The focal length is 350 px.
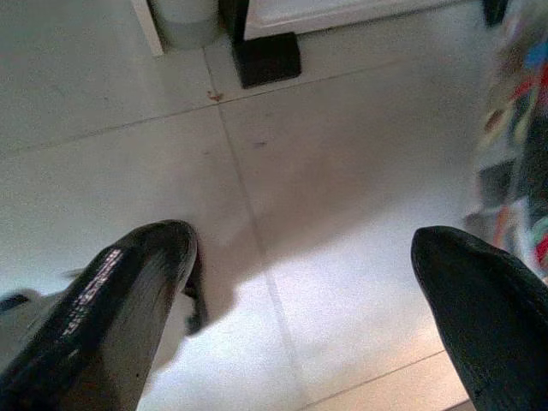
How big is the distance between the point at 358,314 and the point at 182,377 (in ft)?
1.110

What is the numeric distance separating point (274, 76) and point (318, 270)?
36.3 centimetres

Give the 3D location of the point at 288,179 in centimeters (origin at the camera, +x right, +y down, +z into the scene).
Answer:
(2.6, -4.7, 62.7)

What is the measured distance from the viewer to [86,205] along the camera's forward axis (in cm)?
56.4

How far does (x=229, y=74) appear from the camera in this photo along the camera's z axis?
60.6 centimetres

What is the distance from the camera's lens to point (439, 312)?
89 millimetres

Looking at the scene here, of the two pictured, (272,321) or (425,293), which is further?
(272,321)

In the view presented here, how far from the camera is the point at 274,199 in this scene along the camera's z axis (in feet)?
2.041

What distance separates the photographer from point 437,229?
0.098 metres

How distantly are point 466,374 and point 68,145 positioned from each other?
2.064ft

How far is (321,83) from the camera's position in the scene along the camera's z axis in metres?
0.637

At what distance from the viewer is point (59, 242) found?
0.558m

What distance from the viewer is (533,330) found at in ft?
0.200

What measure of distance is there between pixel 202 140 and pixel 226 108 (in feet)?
0.237

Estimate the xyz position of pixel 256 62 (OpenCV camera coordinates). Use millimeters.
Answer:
(-32, -249, 593)

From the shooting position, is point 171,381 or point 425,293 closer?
point 425,293

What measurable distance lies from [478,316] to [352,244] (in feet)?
1.944

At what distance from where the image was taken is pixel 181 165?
23.35 inches

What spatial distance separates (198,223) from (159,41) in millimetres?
316

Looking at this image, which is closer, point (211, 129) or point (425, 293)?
point (425, 293)

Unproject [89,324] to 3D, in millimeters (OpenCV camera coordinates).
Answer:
(-32, 20, 58)
